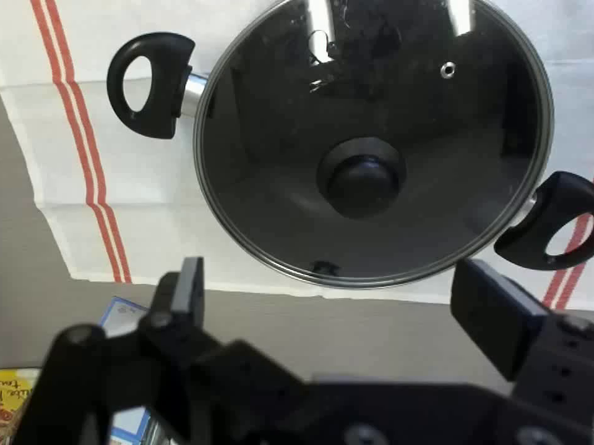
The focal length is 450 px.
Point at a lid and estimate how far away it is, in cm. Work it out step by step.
Position in the image: (373, 118)
Edge pixels: (195, 143), (549, 143)
Size in pixels = 549 - 195 = 354 px
Actual size ≈ 24.7 cm
Depth = focal length · actual size / size in pixels = 450 · 24.7 / 354 = 31.4 cm
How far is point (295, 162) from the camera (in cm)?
33.1
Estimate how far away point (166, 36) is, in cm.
31.4
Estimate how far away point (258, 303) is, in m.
0.584
